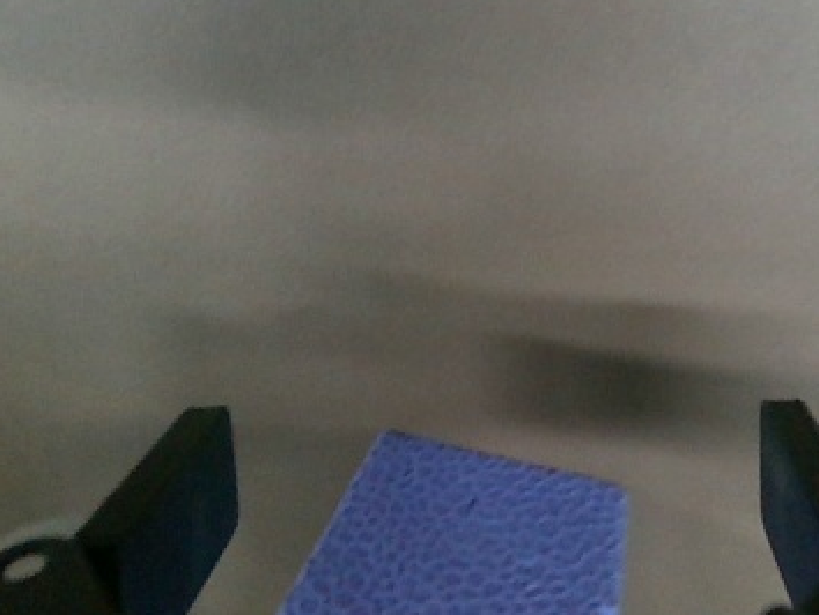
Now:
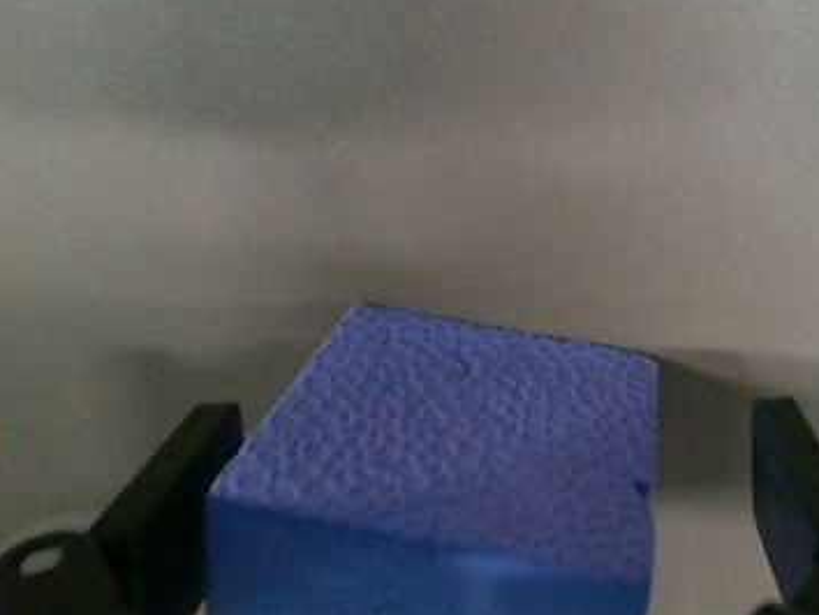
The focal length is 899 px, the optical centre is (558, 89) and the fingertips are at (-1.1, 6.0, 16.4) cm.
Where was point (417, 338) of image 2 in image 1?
[433, 468]
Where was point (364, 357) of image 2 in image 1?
[391, 487]
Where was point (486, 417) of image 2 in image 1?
[490, 547]
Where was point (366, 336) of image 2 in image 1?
[392, 465]
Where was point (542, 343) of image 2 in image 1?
[535, 473]
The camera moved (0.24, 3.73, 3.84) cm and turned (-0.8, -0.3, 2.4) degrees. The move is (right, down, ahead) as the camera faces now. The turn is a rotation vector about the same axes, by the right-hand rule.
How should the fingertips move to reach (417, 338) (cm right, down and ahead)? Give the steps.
Same point in image 1: (433, 468)
Lens distortion: small
Corrected for the turn = (433, 468) rotated by (0.8, 0.3, -2.4) degrees = (454, 458)
Parallax in y = 458 - 338 = 120 px
Pixels from centre = 458 - 89 = 369 px
Depth = (focal length × move down - pixels from centre × move ahead) / parallax = (899 × 3.73 - 369 × 3.84) / 120 = (3353.27 - 1416.96) / 120 = 1936.31 / 120 = 16.1 cm
Right of the camera = (x - centre x) × depth / focal length = (417 - 558) × 16.1 / 899 = -2.5 cm
Down from the camera = (y - centre y) × depth / focal length = (338 - 89) × 16.1 / 899 = 4.5 cm
From the fingertips = (right, down, depth) - fingertips = (-2.5, 4.5, 16.1) - (-1.1, 6.0, 16.4) = (-1.4, -1.5, -0.3) cm
Between the fingers? maybe
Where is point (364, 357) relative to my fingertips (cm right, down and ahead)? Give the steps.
Same point in image 1: (391, 487)
Lens distortion: small
Corrected for the turn = (391, 487) rotated by (0.8, 0.3, -2.4) degrees = (413, 478)
Parallax in y = 478 - 357 = 121 px
Pixels from centre = 478 - 89 = 389 px
Depth = (focal length × move down - pixels from centre × move ahead) / parallax = (899 × 3.73 - 389 × 3.84) / 121 = (3353.27 - 1493.76) / 121 = 1859.51 / 121 = 15.4 cm
Right of the camera = (x - centre x) × depth / focal length = (364 - 558) × 15.4 / 899 = -3.3 cm
Down from the camera = (y - centre y) × depth / focal length = (357 - 89) × 15.4 / 899 = 4.6 cm
From the fingertips = (right, down, depth) - fingertips = (-3.3, 4.6, 15.4) - (-1.1, 6.0, 16.4) = (-2.2, -1.4, -1.0) cm
Between the fingers? maybe
